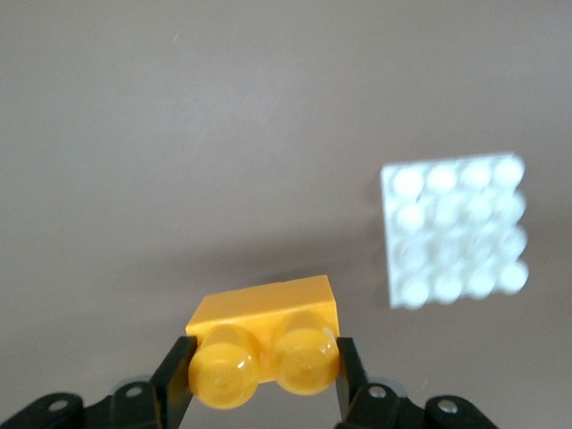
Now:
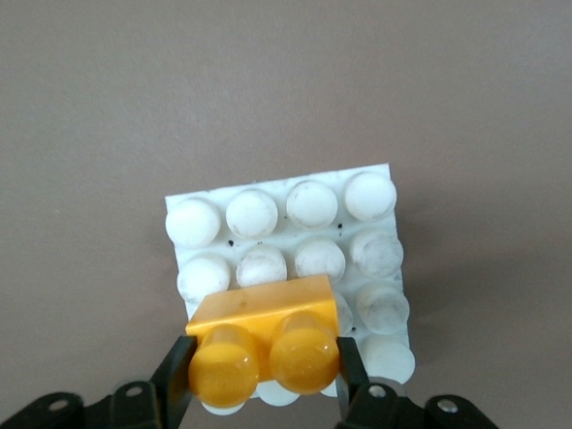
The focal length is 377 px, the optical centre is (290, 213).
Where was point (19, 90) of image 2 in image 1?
[297, 94]
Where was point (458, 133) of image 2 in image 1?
[551, 137]
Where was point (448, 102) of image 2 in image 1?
[547, 118]
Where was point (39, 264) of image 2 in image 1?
[295, 207]
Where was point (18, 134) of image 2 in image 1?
[293, 121]
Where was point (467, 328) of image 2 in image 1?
[550, 261]
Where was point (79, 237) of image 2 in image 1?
[323, 191]
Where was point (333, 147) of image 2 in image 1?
[480, 142]
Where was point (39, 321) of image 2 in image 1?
[290, 246]
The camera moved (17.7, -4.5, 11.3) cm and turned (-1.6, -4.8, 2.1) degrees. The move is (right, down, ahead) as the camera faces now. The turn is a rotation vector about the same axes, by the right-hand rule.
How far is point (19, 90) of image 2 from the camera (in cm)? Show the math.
In image 1: (297, 94)
Lens distortion: small
Corrected for the turn = (297, 94) rotated by (1.6, 4.8, -2.1) degrees = (324, 81)
Shift in x = 324 - 19 = 305 px
Pixels from centre = 324 - 290 = 34 px
Depth = (focal length * move right - pixels from centre * move ahead) / shift = (377 * 17.7 - 34 * 11.3) / 305 = (6672.9 - 384.2) / 305 = 6288.7 / 305 = 20.6 cm
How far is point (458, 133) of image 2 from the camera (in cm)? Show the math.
In image 1: (551, 137)
Lens distortion: small
Corrected for the turn = (551, 137) rotated by (1.6, 4.8, -2.1) degrees = (599, 110)
Shift in x = 599 - 458 = 141 px
Pixels from centre = 599 - 290 = 309 px
Depth = (focal length * move right - pixels from centre * move ahead) / shift = (377 * 17.7 - 309 * 11.3) / 141 = (6672.9 - 3491.7) / 141 = 3181.2 / 141 = 22.6 cm
